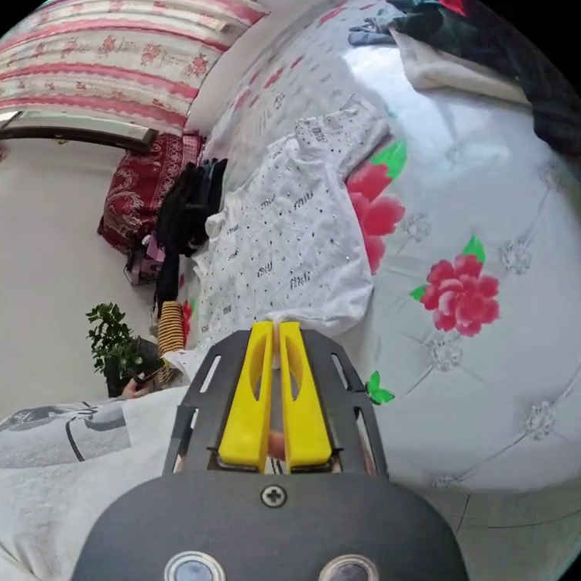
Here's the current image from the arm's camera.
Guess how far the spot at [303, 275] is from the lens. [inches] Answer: 15.1 inches
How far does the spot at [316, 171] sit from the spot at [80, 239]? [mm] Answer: 1976 millimeters
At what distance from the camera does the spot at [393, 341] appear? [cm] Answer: 24.1 centimeters
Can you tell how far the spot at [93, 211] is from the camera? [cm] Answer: 138.7 centimeters
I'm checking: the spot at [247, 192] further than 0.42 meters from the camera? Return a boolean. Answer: true
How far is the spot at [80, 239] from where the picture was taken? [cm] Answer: 126.2 centimeters
